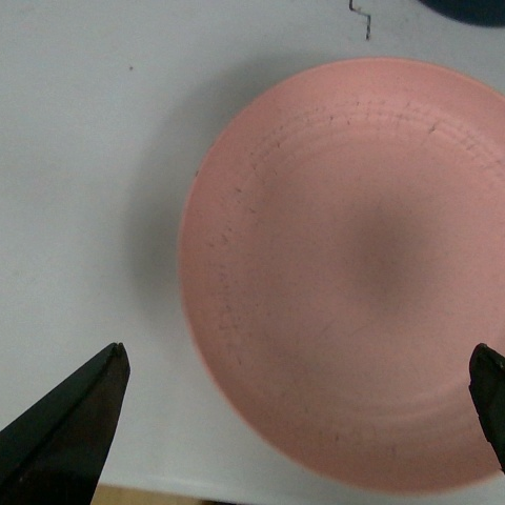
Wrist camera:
Query: Operator check: the pink plate located at <390, 263> left or right of TCP? Use a full sentence.
Result: The side of the gripper that the pink plate located at <390, 263> is on is the right.
Query: Quick check: fingertips to the pink plate located at <390, 263>, along the approach axis, how far, in mm? Use a full sentence.
Result: The gripper's remaining advance to be level with the pink plate located at <390, 263> is 119 mm.
